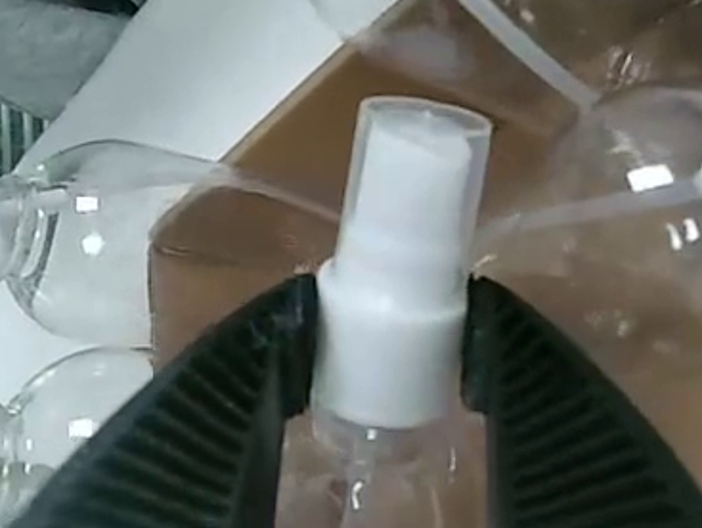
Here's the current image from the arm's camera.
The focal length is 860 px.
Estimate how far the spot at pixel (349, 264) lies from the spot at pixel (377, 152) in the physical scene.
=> approx. 0.018 m
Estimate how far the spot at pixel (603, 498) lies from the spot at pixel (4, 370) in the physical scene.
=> approx. 0.390 m
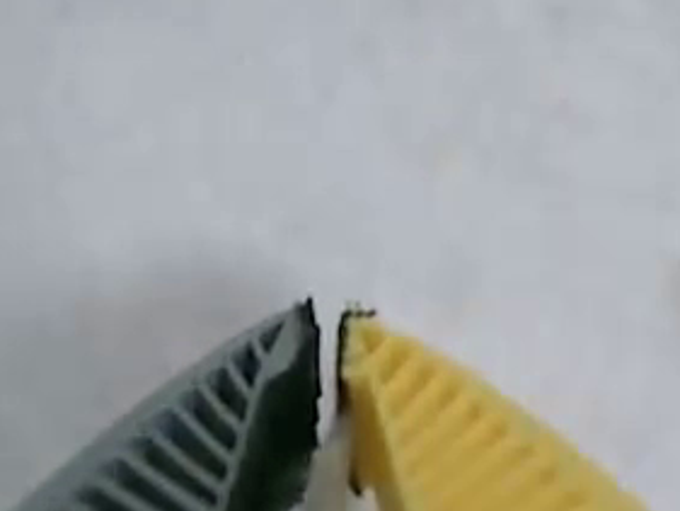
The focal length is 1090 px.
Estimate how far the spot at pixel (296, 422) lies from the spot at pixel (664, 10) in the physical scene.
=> approx. 0.070 m
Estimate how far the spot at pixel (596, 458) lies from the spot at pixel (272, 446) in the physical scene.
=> approx. 0.047 m
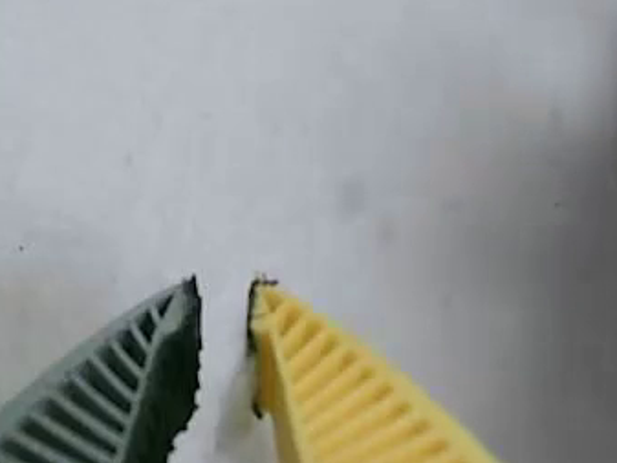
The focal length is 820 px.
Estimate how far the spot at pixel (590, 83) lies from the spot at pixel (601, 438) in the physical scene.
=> approx. 0.106 m
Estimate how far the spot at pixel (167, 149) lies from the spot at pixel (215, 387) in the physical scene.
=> approx. 0.072 m
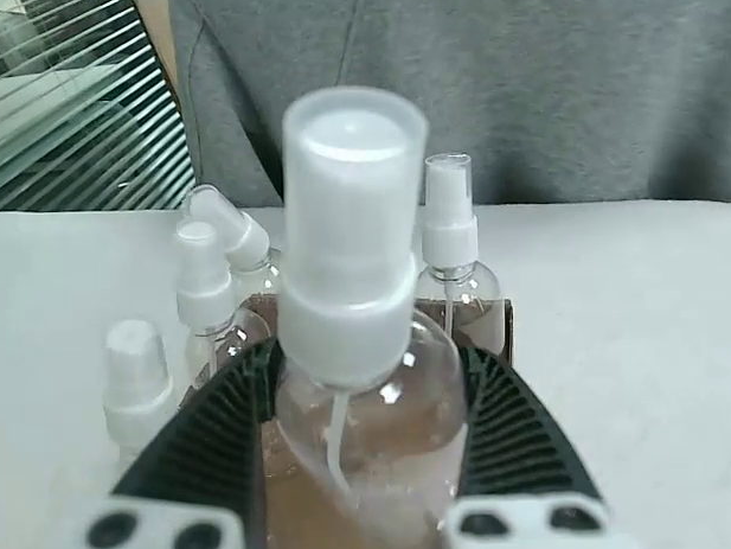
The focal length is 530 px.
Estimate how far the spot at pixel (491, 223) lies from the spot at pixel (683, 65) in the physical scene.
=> approx. 0.170 m
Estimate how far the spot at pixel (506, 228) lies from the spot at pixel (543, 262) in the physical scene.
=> approx. 0.051 m
